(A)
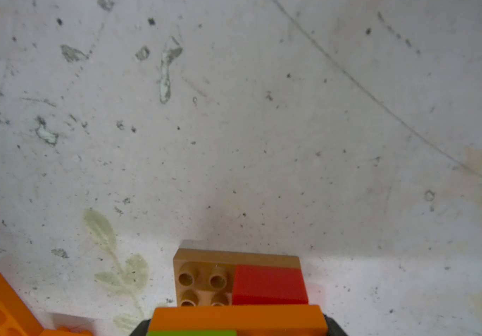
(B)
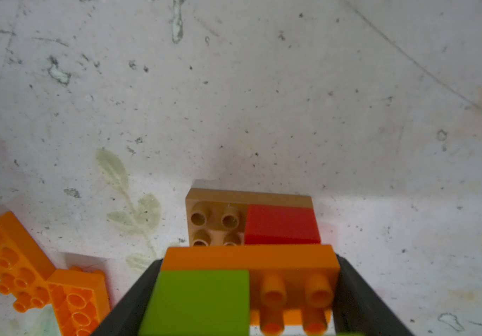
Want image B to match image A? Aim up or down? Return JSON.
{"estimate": "up"}

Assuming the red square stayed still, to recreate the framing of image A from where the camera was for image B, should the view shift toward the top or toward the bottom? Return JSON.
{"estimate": "toward the top"}

